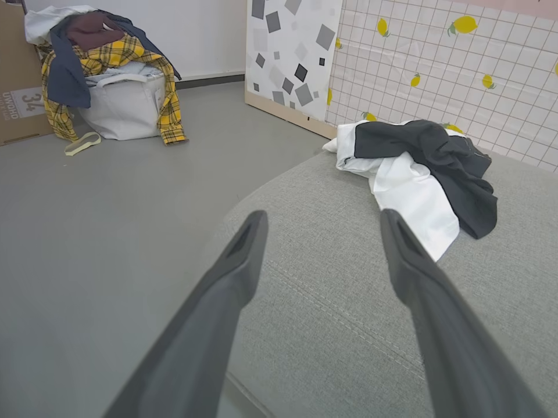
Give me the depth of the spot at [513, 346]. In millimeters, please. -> 207 millimeters
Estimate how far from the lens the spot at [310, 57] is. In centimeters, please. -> 121.3 centimeters
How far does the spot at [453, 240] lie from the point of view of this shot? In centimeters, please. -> 28.4 centimeters
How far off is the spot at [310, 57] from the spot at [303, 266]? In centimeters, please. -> 118.9 centimeters
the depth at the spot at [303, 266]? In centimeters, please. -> 28.1 centimeters
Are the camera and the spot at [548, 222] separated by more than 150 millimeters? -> yes
